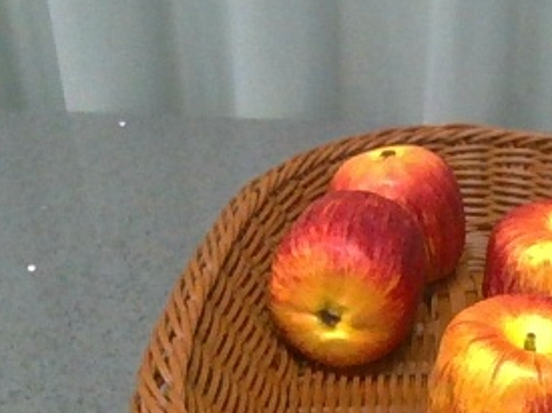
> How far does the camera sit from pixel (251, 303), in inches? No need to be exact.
approximately 14 inches
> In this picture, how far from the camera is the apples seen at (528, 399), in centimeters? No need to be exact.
approximately 23 centimeters
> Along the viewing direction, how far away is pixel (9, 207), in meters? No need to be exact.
approximately 0.55 meters
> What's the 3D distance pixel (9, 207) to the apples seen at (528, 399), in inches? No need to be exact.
approximately 16 inches
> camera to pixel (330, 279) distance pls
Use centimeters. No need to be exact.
approximately 32 centimeters
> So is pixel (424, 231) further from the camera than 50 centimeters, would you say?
no
